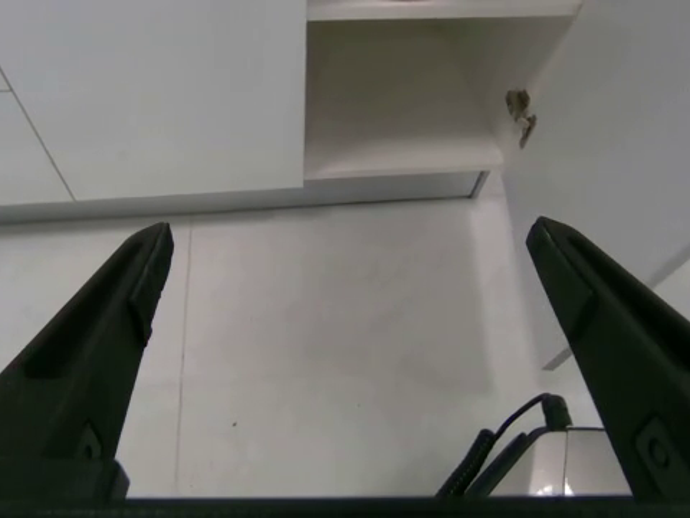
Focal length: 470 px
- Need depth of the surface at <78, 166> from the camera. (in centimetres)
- 71.4 cm
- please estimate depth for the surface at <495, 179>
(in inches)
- 40.3 in
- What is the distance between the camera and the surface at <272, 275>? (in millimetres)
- 849 mm
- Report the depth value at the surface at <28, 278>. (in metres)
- 0.797 m
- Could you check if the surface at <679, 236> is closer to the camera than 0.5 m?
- no
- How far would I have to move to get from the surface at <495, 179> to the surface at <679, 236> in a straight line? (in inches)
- 18.3 in
